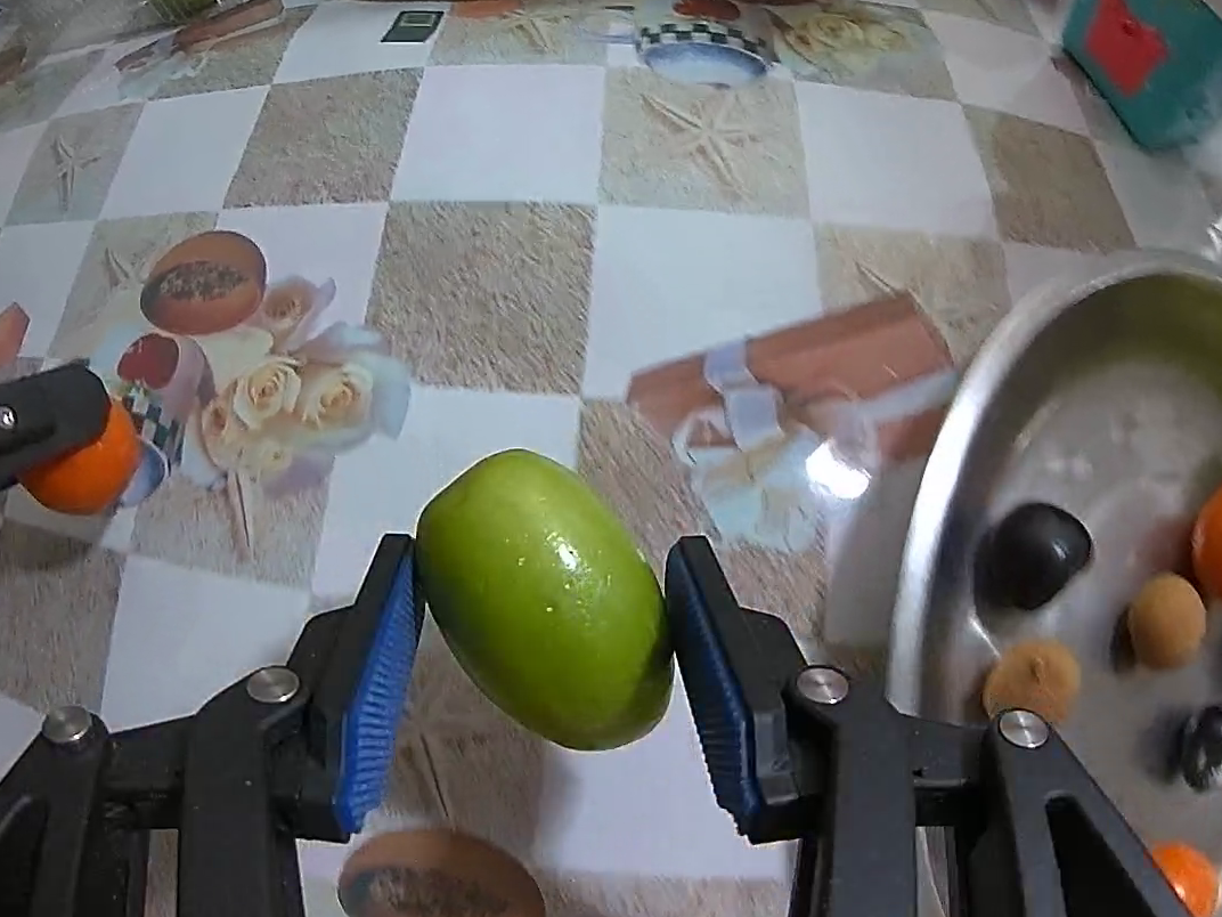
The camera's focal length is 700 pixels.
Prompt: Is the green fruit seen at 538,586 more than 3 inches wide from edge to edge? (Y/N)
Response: N

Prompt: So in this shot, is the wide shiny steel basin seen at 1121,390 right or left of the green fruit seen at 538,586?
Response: right

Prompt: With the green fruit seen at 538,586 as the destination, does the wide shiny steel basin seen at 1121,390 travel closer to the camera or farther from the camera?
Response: closer

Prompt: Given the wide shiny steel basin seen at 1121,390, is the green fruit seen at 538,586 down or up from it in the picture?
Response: down

